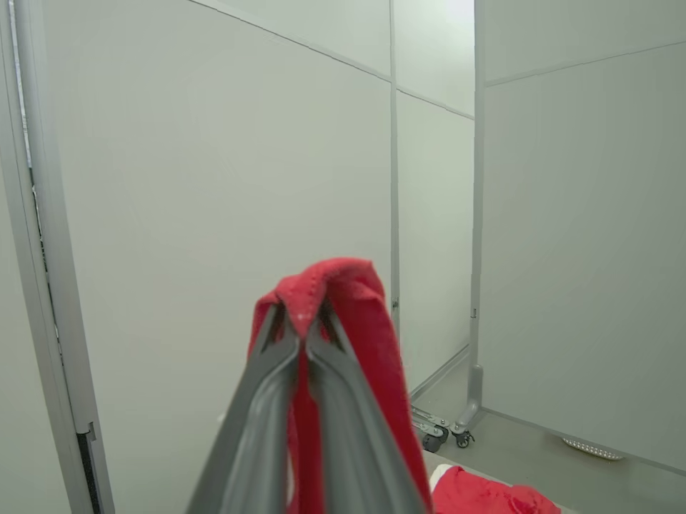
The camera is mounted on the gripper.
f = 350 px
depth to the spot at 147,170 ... 61 centimetres.
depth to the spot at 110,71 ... 55 centimetres.
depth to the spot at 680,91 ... 85 centimetres.
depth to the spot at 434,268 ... 156 centimetres.
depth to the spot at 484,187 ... 118 centimetres.
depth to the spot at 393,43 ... 117 centimetres.
